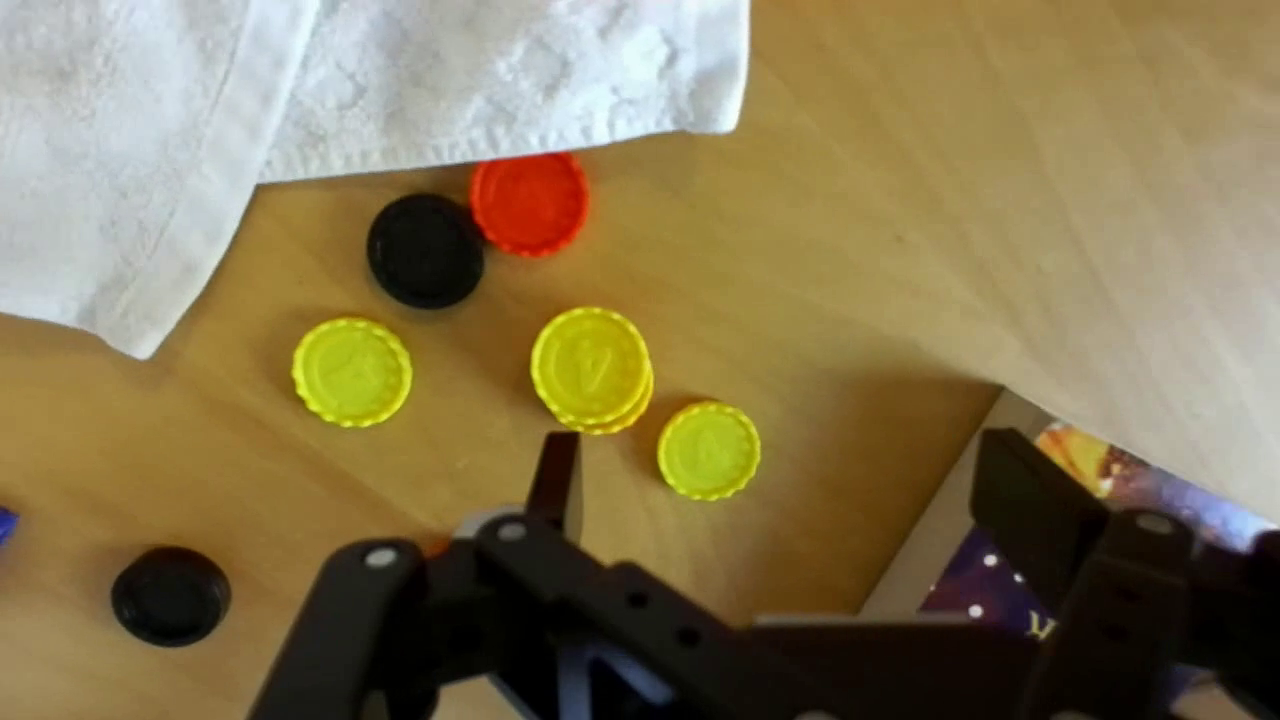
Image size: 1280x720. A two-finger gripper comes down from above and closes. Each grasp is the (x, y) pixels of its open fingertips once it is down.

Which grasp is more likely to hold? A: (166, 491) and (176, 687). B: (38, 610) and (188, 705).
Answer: A

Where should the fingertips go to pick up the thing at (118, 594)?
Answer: [[99, 540], [250, 640]]

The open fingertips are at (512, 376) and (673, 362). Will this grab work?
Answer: Yes

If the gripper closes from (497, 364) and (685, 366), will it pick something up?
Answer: Yes

